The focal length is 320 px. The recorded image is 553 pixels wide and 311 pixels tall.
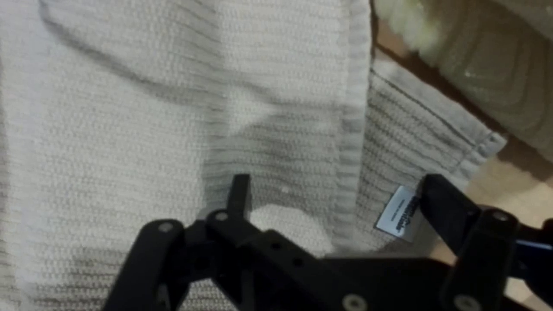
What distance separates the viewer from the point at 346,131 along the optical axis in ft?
0.505

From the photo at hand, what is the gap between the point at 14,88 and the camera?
13.1 cm

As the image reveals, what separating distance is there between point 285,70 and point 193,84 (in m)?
0.043

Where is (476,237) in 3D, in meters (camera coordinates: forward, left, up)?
(0.097, -0.060, -0.025)

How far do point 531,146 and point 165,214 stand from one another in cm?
18.4

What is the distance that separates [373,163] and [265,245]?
8.7 centimetres

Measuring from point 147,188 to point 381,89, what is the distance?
118 mm

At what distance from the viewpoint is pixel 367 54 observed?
146mm

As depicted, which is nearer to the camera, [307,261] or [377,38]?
[307,261]

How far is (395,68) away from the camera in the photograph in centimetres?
15.0

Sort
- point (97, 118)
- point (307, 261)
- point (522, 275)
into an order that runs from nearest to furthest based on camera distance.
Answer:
point (307, 261)
point (522, 275)
point (97, 118)

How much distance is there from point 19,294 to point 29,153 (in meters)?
0.063

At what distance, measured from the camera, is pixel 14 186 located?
0.134 m

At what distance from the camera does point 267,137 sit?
15.5 cm

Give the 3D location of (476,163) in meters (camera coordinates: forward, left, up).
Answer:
(0.156, -0.097, -0.003)

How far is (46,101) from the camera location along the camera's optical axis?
13.2 centimetres

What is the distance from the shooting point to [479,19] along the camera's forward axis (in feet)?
0.392

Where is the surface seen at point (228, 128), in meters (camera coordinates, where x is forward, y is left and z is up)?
(0.155, 0.024, 0.014)

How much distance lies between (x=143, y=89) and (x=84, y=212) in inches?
2.34

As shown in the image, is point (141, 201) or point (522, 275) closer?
point (522, 275)

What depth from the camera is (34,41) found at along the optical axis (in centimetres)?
12.9

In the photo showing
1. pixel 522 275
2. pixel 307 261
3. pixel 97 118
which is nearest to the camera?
pixel 307 261

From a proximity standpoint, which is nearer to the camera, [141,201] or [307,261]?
[307,261]
